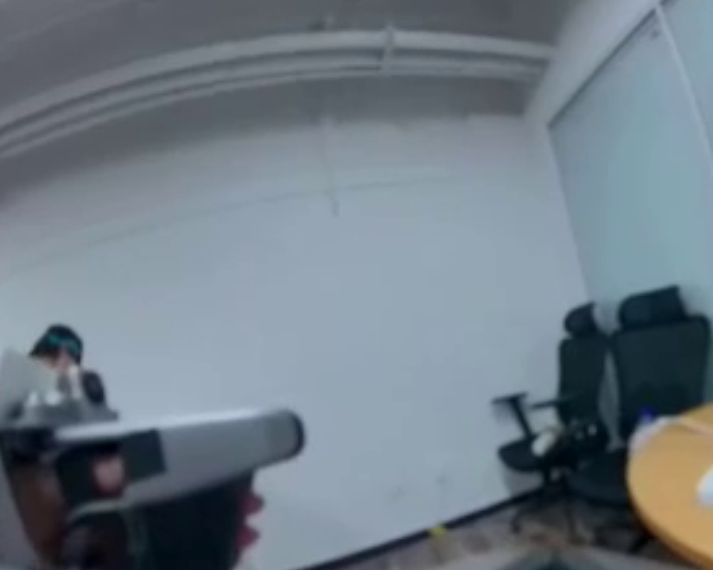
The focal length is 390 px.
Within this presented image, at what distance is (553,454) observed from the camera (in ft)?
5.07

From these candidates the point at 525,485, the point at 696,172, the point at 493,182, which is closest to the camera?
the point at 696,172

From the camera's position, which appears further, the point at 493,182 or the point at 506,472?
the point at 493,182

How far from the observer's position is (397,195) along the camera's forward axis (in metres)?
2.40

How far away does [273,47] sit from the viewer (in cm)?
201.5

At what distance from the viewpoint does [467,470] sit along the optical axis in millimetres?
2047

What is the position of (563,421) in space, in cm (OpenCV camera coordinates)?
(89.8, 61.6, 152.2)

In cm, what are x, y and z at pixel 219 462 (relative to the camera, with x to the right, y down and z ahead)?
(-5.9, 6.7, 16.0)

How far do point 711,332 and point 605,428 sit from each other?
0.77m

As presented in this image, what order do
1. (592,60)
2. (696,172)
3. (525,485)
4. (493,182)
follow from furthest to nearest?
1. (493,182)
2. (525,485)
3. (592,60)
4. (696,172)

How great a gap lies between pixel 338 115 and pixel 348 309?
1199 mm

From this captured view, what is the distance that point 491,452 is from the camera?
6.746 feet

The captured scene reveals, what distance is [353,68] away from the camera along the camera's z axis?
2178mm

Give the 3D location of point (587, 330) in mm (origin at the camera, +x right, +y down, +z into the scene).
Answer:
(1222, 221, 1862)

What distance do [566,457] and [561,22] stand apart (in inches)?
96.82

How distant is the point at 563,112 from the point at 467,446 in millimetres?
2060

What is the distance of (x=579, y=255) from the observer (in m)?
2.05

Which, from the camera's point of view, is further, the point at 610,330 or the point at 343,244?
the point at 343,244

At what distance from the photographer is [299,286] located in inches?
91.23

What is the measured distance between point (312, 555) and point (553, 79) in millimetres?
3093

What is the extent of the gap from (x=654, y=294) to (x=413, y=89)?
201.3 cm

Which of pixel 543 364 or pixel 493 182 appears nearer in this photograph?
pixel 543 364

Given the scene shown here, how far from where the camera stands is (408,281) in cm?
228.6
